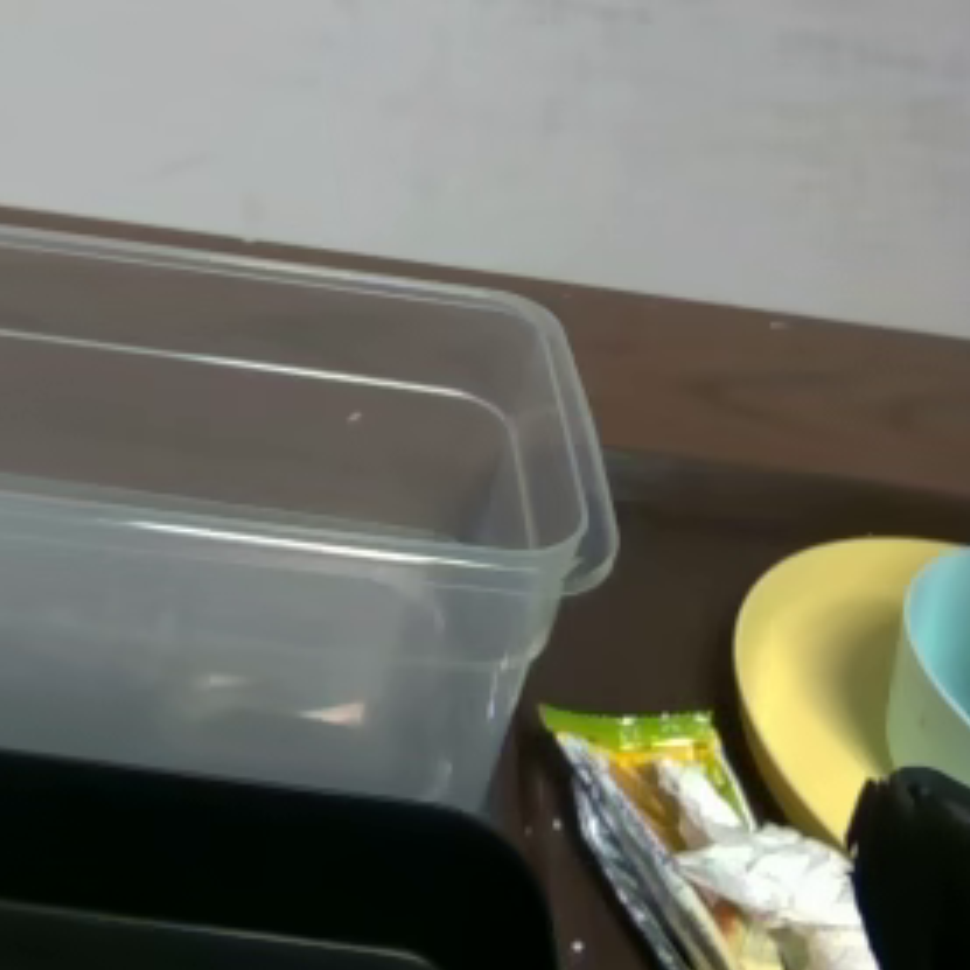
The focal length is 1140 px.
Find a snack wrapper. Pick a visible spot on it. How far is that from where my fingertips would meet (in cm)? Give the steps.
Where the fingertips would meet: pixel (319, 836), depth ≈ 9.5 cm
Snack wrapper: pixel (730, 887), depth ≈ 25.4 cm
Ahead = object depth - fingertip depth = 25.4 - 9.5 = 15.9 cm
Right of the fingertips ≈ 9.0 cm
Down from the fingertips ≈ 6.8 cm
Total distance = sqrt(ahead^2 + right^2 + down^2) = sqrt(15.9^2 + 9.0^2 + 6.8^2) = 19.5 cm
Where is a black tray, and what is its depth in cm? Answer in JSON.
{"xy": [85, 908], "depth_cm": 26.3}
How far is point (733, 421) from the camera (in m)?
0.506
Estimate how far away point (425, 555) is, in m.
0.227
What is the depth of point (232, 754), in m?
0.268
